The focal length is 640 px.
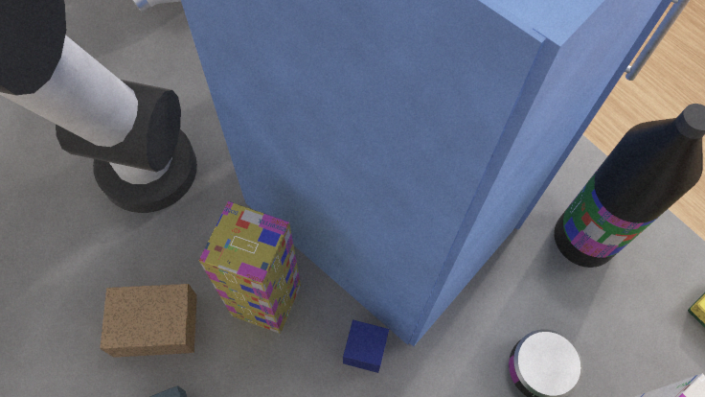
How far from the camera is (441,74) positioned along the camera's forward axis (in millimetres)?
344

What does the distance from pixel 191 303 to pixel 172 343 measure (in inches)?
2.31

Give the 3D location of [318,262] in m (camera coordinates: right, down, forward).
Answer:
(-0.045, 0.084, 0.840)

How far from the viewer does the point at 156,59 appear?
0.997 meters

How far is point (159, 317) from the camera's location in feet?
2.538

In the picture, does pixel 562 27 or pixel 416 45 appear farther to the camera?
pixel 416 45

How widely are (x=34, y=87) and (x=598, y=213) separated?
601 millimetres

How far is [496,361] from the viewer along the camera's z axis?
80.9 cm

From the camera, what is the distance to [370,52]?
37.9 centimetres

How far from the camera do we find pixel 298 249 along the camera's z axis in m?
0.868

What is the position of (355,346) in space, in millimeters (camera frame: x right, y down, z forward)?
(4, 178, 768)

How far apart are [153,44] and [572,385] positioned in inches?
30.71

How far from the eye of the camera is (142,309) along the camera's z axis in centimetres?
77.8

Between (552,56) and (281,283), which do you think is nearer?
(552,56)

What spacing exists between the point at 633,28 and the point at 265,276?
1.284ft

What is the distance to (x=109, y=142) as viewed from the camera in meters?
0.743

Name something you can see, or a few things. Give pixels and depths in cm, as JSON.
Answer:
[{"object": "cube", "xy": [365, 346], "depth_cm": 76.8}, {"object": "can", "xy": [545, 365], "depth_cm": 77.3}, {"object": "box", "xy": [148, 320], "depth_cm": 77.2}]

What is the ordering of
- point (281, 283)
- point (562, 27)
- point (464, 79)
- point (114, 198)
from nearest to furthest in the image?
point (562, 27), point (464, 79), point (281, 283), point (114, 198)
